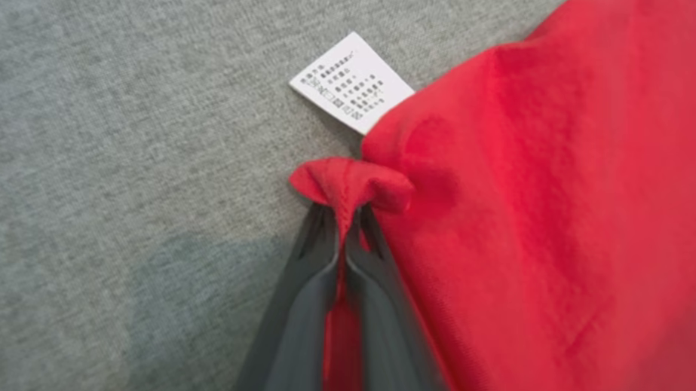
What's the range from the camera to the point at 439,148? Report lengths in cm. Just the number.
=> 10.4
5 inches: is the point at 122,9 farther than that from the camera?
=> No
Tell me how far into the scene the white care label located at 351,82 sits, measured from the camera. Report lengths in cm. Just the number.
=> 10.3
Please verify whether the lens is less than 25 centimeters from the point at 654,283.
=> Yes
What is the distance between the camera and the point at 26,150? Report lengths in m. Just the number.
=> 0.080
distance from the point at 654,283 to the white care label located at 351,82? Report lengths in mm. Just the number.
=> 112
